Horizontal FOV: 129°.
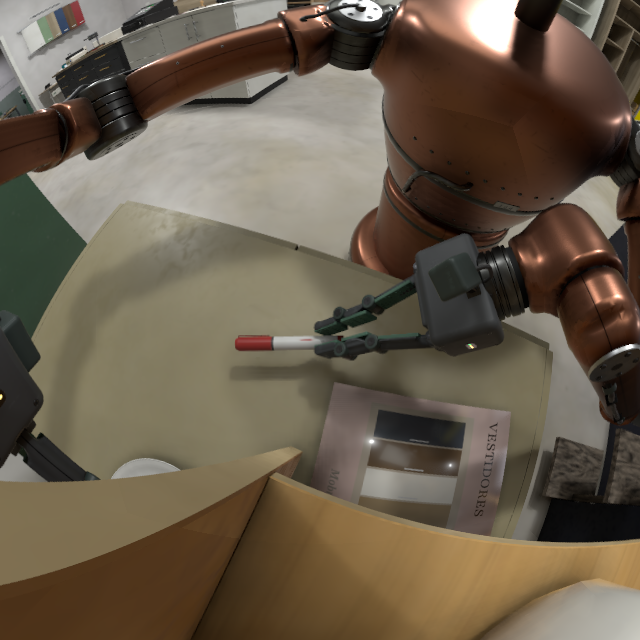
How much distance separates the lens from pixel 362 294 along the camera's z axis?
0.430 m

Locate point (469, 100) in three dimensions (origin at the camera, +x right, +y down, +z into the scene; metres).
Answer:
(0.166, -0.244, 0.220)

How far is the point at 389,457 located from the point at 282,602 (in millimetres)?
256

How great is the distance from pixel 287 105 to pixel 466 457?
232.2 cm

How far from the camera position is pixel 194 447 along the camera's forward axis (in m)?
0.341

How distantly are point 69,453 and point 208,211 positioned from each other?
1.208 metres

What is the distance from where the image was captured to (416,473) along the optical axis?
31.6 centimetres

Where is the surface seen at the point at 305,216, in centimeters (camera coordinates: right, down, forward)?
(-6.5, -46.2, 121.4)

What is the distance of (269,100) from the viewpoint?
5.824 feet

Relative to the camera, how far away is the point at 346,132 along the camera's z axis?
59.84 inches

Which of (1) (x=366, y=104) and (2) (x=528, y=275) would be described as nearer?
(2) (x=528, y=275)

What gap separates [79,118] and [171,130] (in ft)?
7.084

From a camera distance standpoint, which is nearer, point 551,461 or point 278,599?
point 278,599

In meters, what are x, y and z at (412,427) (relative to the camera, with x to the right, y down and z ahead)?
(0.121, 0.140, 0.341)

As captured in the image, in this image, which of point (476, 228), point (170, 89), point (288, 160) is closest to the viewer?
point (170, 89)

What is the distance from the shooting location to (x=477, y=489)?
300 mm

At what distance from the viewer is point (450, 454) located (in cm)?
32.4

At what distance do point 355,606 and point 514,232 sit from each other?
5.241ft

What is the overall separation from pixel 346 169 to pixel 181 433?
4.673 ft

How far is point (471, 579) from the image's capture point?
9.6 cm

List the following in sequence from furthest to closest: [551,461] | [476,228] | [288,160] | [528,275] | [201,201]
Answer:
[288,160]
[201,201]
[551,461]
[476,228]
[528,275]

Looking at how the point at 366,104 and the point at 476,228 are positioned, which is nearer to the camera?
the point at 476,228

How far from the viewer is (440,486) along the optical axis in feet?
1.007
